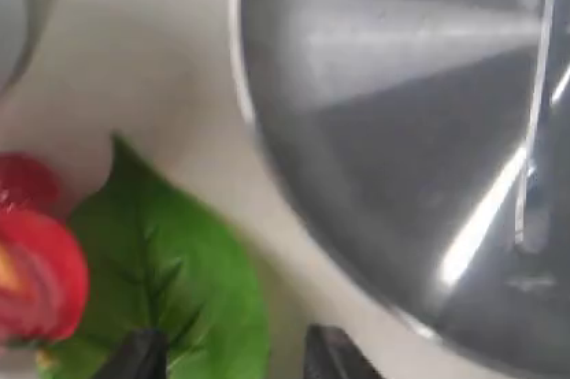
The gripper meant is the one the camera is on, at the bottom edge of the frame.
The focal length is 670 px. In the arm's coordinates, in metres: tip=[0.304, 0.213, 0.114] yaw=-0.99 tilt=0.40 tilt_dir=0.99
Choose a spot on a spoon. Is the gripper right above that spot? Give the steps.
Spoon: pixel (543, 48)
Spot straight below the gripper: (289, 287)
Offset right in the image: about 0.089 m
Offset up in the image: about 0.088 m
Image right, in the arm's axes = (cos(yaw), sin(yaw)) = (cos(-0.99), sin(-0.99)) = (0.549, -0.836)
Image up, in the arm's axes = (-sin(yaw), cos(yaw)) = (0.836, 0.549)
Move = offset right * image right + offset up * image up = 0.089 * (0.549, -0.836) + 0.088 * (0.836, 0.549) = (0.122, -0.026) m
Goal = tip + move = (0.304, 0.213) + (0.122, -0.026) = (0.426, 0.187) m
Length of the move = sqrt(0.122^2 + (-0.026)^2) = 0.125 m
Lined up (within 0.02 m)? 0.125 >= 0.02, so no
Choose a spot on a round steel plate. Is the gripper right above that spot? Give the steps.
Round steel plate: pixel (392, 101)
Spot straight below the gripper: (289, 287)
Offset right in the image: about 0.037 m
Offset up in the image: about 0.069 m
Image right, in the arm's axes = (cos(yaw), sin(yaw)) = (cos(-0.99), sin(-0.99)) = (0.549, -0.836)
Image up, in the arm's axes = (-sin(yaw), cos(yaw)) = (0.836, 0.549)
Move = offset right * image right + offset up * image up = 0.037 * (0.549, -0.836) + 0.069 * (0.836, 0.549) = (0.078, 0.007) m
Goal = tip + move = (0.304, 0.213) + (0.078, 0.007) = (0.382, 0.220) m
Length of the move = sqrt(0.078^2 + 0.007^2) = 0.078 m
Lined up (within 0.02 m)? 0.078 >= 0.02, so no
